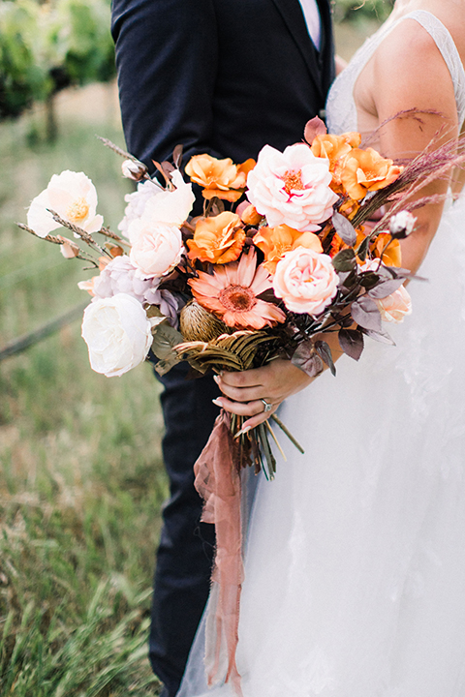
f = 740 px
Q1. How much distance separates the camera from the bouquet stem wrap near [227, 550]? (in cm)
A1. That's 101.7cm.

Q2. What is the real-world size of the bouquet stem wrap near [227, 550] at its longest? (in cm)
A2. That's around 39.0cm.

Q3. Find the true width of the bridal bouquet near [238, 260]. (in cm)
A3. Maybe 42.0cm.

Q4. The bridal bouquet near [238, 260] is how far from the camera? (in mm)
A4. It's about 849mm away.

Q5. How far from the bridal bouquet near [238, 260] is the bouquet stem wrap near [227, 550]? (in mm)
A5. ~414mm

